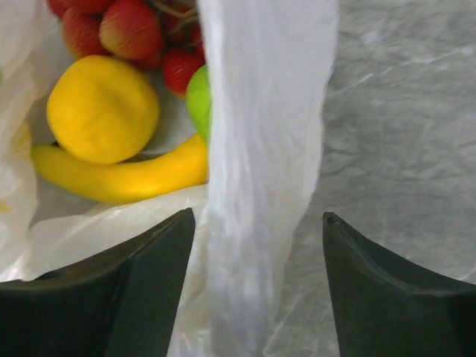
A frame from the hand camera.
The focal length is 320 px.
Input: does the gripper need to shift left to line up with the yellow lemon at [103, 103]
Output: yes
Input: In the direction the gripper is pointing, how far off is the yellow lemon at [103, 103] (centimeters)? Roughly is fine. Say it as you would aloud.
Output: nine centimetres
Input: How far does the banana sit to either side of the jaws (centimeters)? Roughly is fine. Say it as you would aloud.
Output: ten centimetres to the left
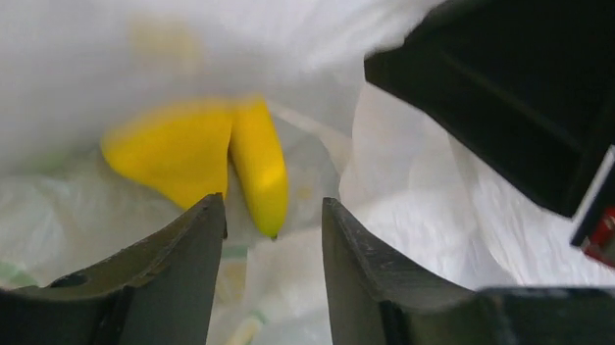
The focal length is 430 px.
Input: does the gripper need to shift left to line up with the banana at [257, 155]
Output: yes
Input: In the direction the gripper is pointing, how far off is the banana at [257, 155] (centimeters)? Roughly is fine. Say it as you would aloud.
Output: eight centimetres
